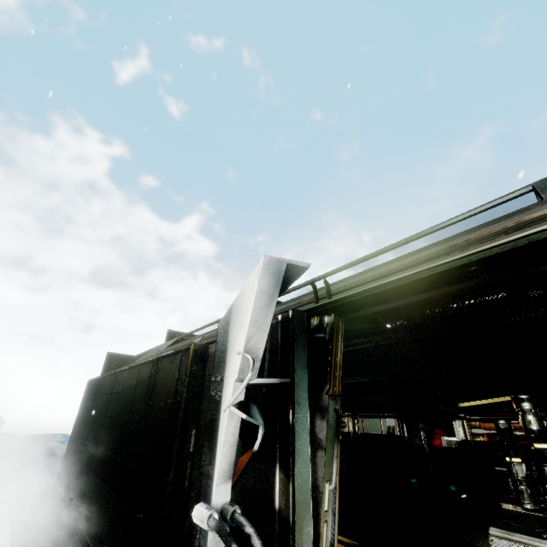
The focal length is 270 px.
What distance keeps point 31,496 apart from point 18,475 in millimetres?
3928

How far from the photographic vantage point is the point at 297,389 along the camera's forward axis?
6.97ft

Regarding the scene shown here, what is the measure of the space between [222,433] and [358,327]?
637 centimetres

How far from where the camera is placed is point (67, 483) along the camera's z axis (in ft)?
20.6

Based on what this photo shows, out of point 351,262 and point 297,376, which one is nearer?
point 297,376

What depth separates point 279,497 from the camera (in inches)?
74.8

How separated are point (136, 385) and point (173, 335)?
6.12m

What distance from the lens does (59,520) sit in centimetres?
518

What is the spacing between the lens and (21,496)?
6.71m

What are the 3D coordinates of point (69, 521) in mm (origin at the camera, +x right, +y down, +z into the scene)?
(-3837, 4674, 5148)

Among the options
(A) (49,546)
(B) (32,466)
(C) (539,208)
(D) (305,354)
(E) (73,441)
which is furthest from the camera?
(B) (32,466)

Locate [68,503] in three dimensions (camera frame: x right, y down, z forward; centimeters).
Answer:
(-419, 471, 560)

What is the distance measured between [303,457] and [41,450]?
15.7m

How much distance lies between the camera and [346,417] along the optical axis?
34.6 feet

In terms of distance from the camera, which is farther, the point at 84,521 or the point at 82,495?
the point at 82,495

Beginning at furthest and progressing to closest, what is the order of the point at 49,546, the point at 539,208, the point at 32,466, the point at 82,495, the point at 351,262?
1. the point at 32,466
2. the point at 82,495
3. the point at 49,546
4. the point at 351,262
5. the point at 539,208

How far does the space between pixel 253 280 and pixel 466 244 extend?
56.7 inches

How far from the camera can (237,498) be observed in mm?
2102

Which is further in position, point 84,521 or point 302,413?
point 84,521

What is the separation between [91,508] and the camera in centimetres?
445

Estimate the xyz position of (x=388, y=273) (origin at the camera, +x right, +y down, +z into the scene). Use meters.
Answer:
(0.92, 0.00, 2.18)

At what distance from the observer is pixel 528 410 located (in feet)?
19.1

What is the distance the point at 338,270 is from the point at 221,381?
2077mm
